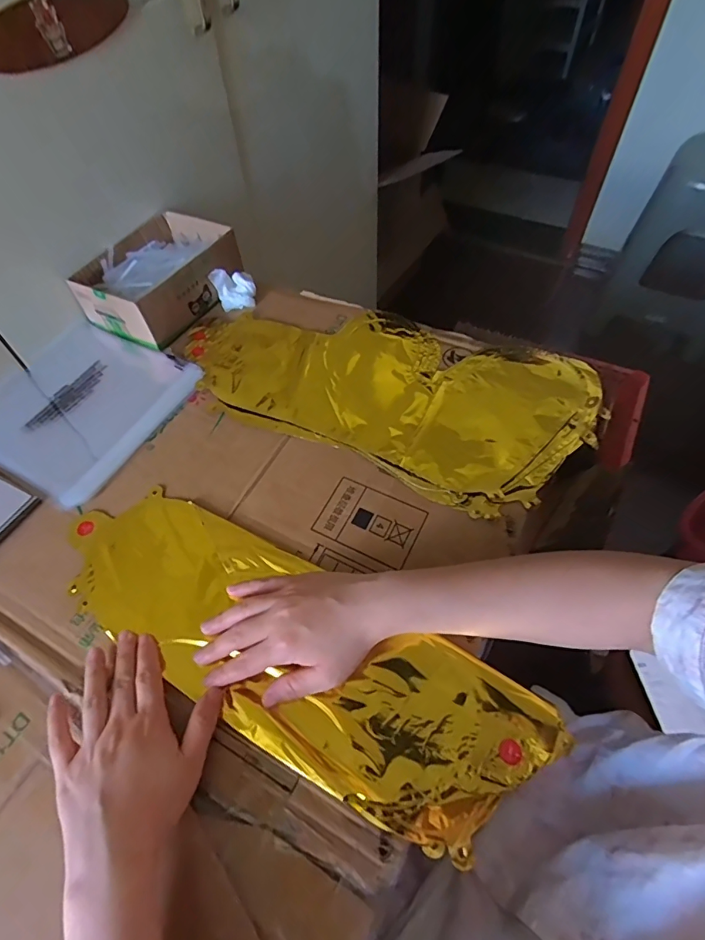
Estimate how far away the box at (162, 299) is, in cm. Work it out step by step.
Edge pixels: (95, 326), (231, 229)
Actual size ≈ 22.5 cm
Apparent size = sqrt((231 - 95)^2 + (326 - 229)^2) = 167 px
Focal length ≈ 470 px
Depth = focal length * actual size / apparent size = 470 * 22.5 / 167 = 63.3 cm
